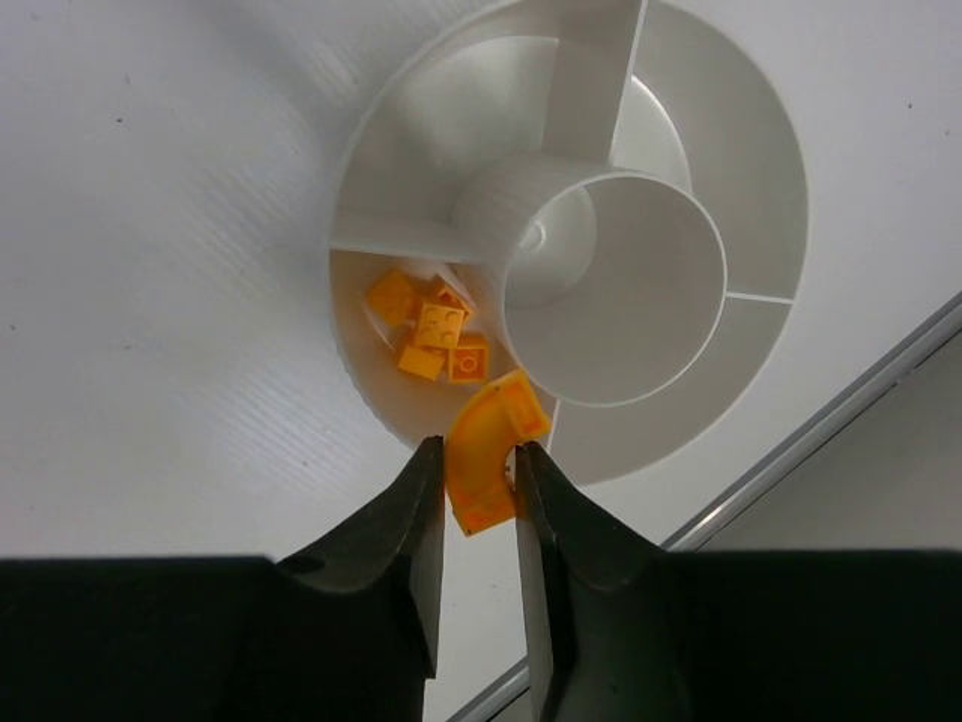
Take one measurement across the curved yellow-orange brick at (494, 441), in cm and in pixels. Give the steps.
Actual size ≈ 4.1 cm
Opposite edges: (459, 524), (523, 373)
Size in the image = √((523 - 459)² + (524 - 373)²) = 164 px
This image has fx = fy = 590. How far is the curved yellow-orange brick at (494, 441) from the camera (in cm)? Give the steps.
Distance = focal length · actual size / size in the image = 590 · 4.1 / 164 = 14.8 cm
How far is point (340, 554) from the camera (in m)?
0.08
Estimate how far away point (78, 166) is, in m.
0.22
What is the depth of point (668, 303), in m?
0.18
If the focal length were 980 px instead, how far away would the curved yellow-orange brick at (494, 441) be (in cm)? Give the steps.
Distance = focal length · actual size / size in the image = 980 · 4.1 / 164 = 24.5 cm
